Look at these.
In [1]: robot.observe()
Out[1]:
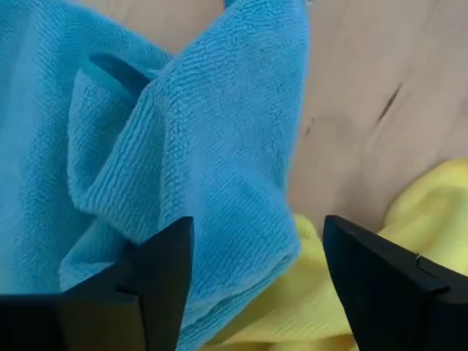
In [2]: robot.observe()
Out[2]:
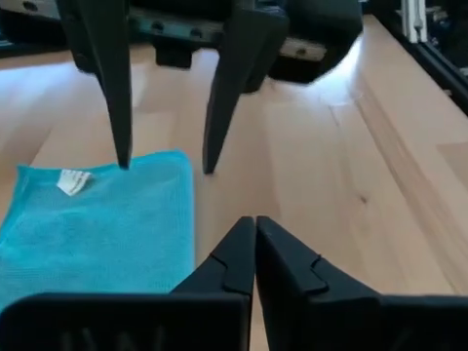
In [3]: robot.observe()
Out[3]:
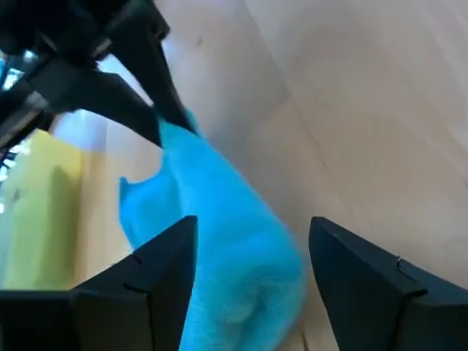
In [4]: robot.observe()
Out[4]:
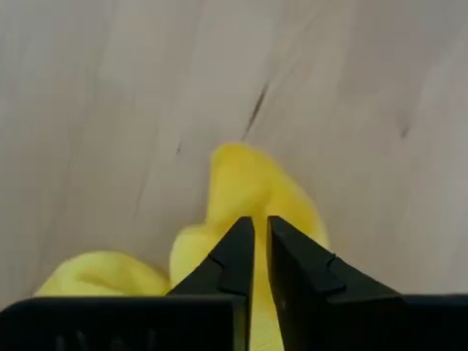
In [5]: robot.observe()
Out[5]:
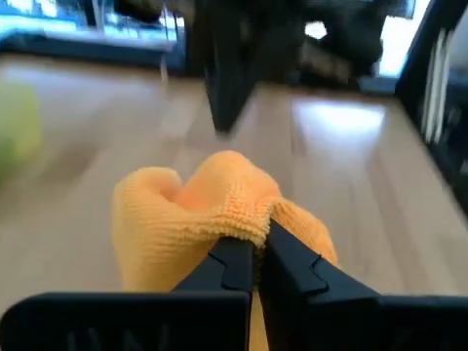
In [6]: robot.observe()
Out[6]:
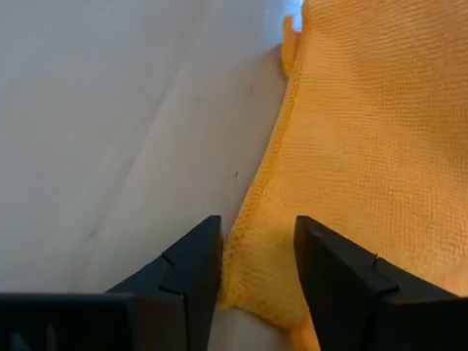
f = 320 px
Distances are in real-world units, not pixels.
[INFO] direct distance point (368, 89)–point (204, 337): 10.9 cm.
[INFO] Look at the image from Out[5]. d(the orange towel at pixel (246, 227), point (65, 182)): 31.5 cm.
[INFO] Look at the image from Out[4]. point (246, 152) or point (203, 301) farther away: Point (246, 152).
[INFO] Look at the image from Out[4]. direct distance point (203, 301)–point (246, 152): 14.3 cm.
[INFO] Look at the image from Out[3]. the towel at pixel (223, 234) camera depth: 13.2 cm.
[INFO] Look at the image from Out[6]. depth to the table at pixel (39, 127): 8.8 cm.
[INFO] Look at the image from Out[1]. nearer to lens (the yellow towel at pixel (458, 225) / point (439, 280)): Point (439, 280).
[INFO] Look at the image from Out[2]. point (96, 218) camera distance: 24.4 cm.
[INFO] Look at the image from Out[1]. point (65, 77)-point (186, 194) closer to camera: Point (186, 194).
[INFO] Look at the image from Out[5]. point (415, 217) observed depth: 33.8 cm.
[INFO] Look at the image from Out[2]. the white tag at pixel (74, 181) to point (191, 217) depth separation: 3.7 cm.
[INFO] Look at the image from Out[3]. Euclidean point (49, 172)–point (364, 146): 40.3 cm.
